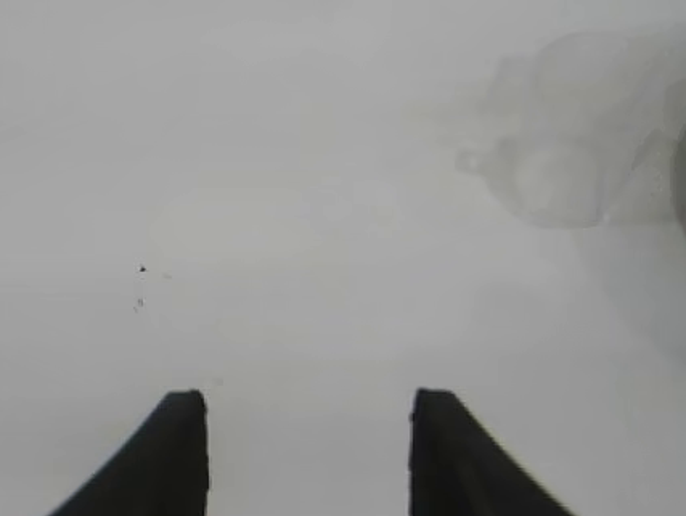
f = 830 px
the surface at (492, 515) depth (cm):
8.8
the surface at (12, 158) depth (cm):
44.3
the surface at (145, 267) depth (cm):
40.7
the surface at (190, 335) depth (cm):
38.6
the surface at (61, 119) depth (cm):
46.1
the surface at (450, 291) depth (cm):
40.7
